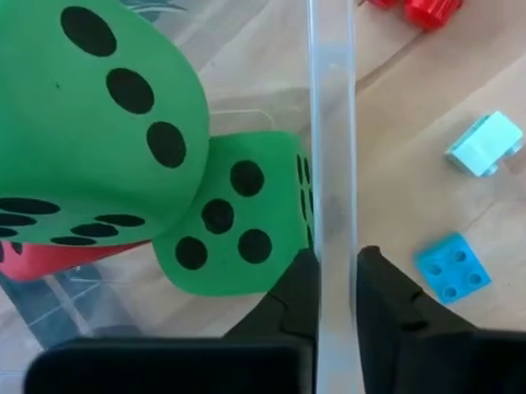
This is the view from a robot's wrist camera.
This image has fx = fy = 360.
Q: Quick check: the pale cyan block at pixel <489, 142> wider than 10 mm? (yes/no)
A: yes
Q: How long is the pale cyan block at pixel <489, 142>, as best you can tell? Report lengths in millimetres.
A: 34 mm
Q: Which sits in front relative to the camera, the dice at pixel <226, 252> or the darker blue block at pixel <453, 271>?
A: the dice
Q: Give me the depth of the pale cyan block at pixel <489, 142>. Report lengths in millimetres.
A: 188 mm
